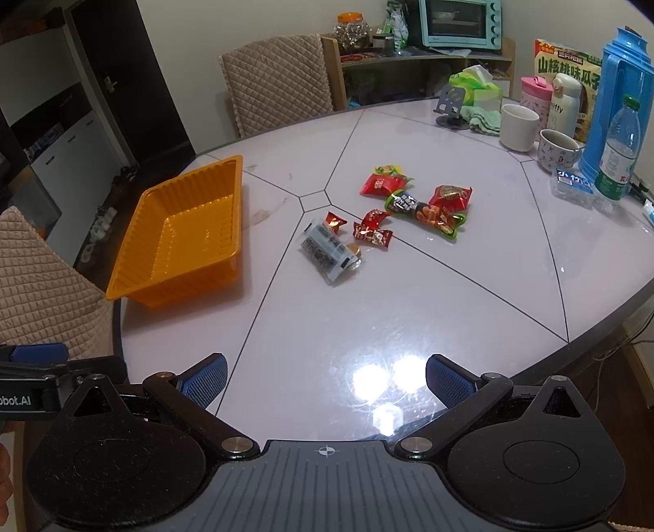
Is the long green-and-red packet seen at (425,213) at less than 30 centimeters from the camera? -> No
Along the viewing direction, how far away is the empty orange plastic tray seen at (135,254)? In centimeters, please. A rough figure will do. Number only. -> 43
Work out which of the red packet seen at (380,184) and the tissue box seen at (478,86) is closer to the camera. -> red packet
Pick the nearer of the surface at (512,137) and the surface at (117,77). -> surface at (512,137)
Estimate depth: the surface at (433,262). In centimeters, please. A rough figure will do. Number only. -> 38
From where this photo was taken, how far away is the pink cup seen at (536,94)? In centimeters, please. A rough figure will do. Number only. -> 46
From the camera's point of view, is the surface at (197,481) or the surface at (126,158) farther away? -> surface at (126,158)
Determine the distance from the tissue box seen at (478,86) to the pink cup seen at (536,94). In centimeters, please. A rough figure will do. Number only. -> 17
